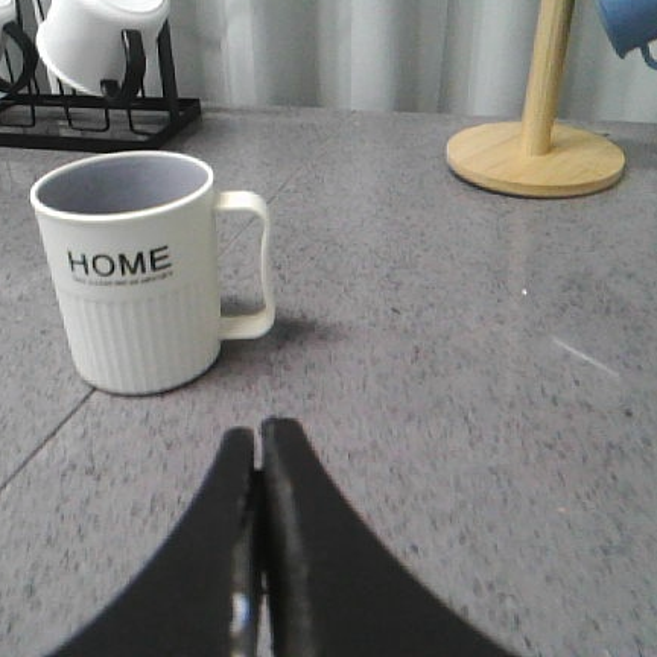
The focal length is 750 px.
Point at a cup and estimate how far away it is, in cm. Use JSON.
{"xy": [126, 224], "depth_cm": 30.9}
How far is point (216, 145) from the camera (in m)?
0.672
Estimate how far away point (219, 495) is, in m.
0.090
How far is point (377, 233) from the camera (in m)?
0.497
